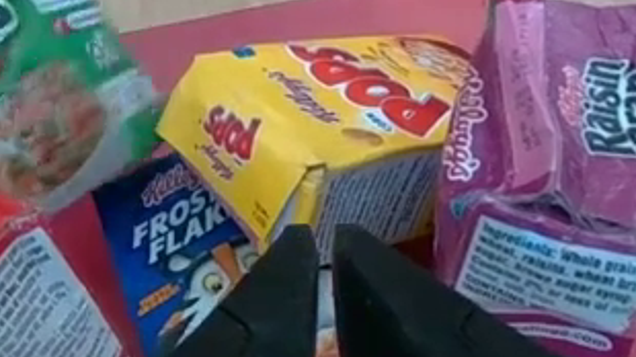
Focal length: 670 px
Q: If I drew a straight line from the spot at <464, 115> to the purple Raisin Bran box at <579, 134>, how long would it be? Use m. A rough figure will do. Use a full sentence.
A: Taking depth into account, the spot at <464, 115> and the purple Raisin Bran box at <579, 134> are 0.03 meters apart.
Q: What is the depth value of the purple Raisin Bran box at <579, 134>? Use m. A rough figure will do. Use a full sentence.
A: The depth of the purple Raisin Bran box at <579, 134> is 0.14 meters.
Q: Depth reading at the spot at <522, 245>? Use m. A rough figure will do. Use a full sentence.
A: Measured from the camera, the spot at <522, 245> is 0.13 meters away.
Q: What depth would a depth sensor at the camera report for the spot at <25, 19>? Use m. A rough figure will do. Use a full sentence.
A: The spot at <25, 19> lies at roughly 0.22 meters from the camera.
